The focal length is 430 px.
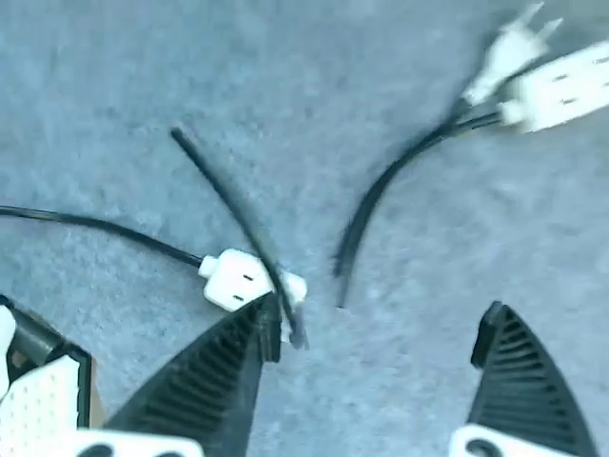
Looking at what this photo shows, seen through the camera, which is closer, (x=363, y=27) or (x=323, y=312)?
(x=363, y=27)

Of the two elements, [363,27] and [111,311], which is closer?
[363,27]

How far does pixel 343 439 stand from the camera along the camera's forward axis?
0.847 ft

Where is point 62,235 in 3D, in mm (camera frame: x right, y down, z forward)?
(-143, 4, 242)

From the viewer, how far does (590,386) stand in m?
0.253

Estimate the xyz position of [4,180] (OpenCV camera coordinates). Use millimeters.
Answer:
(-172, -27, 237)

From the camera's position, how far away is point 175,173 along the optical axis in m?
0.236

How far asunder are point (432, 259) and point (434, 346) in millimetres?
51

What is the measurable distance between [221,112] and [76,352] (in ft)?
0.529

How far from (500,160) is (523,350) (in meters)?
0.158

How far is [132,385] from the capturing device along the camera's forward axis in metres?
0.255

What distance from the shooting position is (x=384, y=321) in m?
0.248

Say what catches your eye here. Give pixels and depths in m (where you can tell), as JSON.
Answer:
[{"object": "loose cord stub", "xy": [224, 195]}, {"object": "two-prong plug", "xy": [509, 43], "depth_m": 0.212}]

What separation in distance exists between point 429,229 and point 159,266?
15.4cm

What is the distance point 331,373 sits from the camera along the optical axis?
9.94 inches

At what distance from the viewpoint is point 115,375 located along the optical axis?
25.4 centimetres

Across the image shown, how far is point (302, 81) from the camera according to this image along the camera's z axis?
0.226 meters
